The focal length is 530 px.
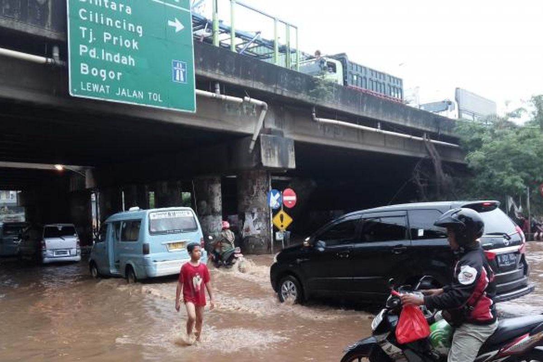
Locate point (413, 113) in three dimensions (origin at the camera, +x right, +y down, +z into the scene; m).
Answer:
(6.46, -3.05, 24.27)

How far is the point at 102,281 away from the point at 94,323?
4910 mm

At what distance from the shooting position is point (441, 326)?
3863mm

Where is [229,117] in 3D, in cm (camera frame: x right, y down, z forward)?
(-131, -196, 1650)

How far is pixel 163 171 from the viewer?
22.0m

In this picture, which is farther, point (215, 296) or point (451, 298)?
point (215, 296)

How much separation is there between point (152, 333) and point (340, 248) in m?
3.17

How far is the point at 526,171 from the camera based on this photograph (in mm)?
25969

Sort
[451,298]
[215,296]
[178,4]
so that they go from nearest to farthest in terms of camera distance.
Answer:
[451,298]
[215,296]
[178,4]

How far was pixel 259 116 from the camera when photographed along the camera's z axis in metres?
17.4

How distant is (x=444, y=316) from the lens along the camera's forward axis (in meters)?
3.71

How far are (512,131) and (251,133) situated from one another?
16072 mm

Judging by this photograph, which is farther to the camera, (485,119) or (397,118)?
(485,119)

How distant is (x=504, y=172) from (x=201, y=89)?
16.5m

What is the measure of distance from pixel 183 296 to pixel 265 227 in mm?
11295

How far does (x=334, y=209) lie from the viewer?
39281mm

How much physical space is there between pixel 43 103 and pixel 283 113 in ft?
28.5

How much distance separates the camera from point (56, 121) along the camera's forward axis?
597 inches

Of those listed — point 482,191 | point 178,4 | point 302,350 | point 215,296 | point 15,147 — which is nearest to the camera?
point 302,350

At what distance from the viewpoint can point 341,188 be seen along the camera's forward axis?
38.2m

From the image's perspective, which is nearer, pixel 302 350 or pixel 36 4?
pixel 302 350

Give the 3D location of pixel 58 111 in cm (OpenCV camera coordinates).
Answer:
(-539, -176, 1352)

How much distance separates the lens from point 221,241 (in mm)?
14742
